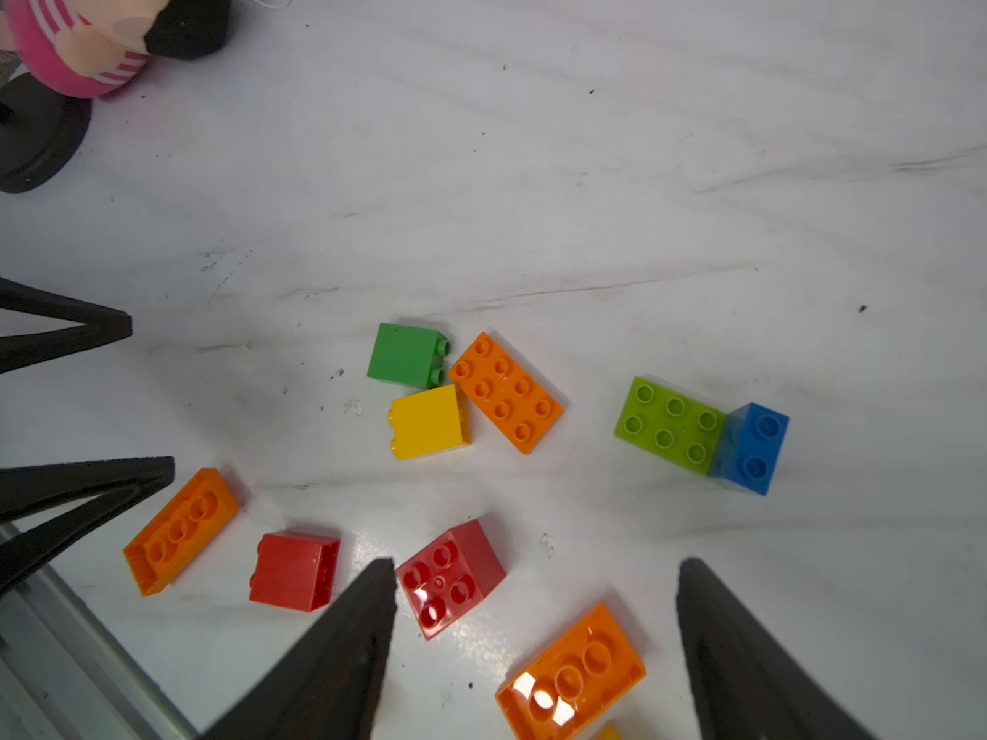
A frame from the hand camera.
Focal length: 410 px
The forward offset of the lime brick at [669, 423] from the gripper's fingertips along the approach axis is 112 millimeters.
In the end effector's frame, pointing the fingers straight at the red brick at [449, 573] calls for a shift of 40 millimeters left and 77 millimeters down.
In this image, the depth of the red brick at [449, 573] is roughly 185 millimeters.
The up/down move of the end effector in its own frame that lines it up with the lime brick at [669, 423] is 35 millimeters down.
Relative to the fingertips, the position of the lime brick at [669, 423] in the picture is higher.
